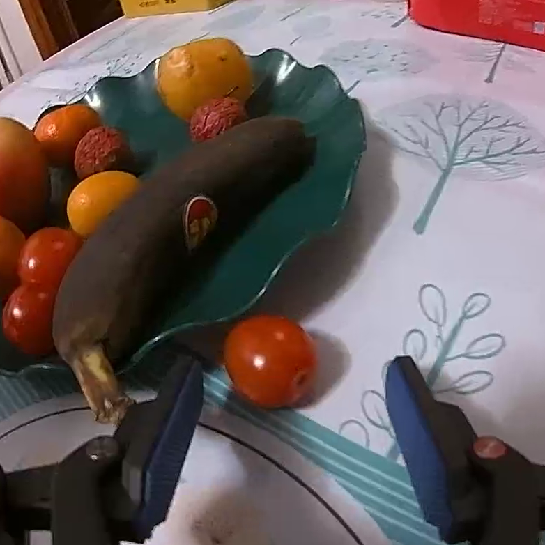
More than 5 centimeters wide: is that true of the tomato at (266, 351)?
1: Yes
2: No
2: No
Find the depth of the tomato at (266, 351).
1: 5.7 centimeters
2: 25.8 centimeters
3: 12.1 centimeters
3: 12.1 centimeters
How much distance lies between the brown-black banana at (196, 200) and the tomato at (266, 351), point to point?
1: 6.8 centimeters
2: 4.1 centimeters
1: 6.8 centimeters
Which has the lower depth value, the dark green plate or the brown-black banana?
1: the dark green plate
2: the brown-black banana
2: the brown-black banana
